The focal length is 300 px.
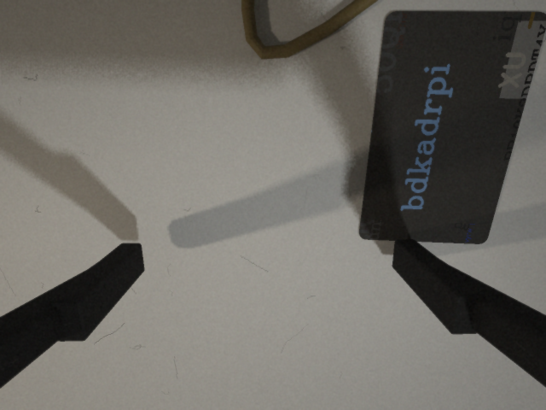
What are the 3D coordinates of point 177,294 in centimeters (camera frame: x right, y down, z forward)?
(-4.7, 4.3, 14.5)

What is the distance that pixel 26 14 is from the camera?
109 mm

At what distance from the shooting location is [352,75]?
0.110 m

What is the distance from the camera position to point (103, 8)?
10.7 cm

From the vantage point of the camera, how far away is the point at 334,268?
0.136 metres

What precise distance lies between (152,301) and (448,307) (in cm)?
12.8

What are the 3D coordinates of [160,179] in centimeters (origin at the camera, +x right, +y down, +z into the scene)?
(-4.8, -1.1, 12.7)

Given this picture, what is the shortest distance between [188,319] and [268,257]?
0.054 meters

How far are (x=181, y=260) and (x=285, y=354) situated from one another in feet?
0.237

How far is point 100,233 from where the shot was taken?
5.38 inches

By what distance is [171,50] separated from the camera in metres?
0.110

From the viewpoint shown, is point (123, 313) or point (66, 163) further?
point (123, 313)

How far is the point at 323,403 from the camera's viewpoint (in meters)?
0.163

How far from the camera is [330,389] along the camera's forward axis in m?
0.160

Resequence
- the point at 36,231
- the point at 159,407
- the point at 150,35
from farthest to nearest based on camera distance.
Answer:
the point at 159,407 → the point at 36,231 → the point at 150,35

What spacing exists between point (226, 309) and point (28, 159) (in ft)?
0.360

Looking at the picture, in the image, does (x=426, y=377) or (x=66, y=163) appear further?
(x=426, y=377)
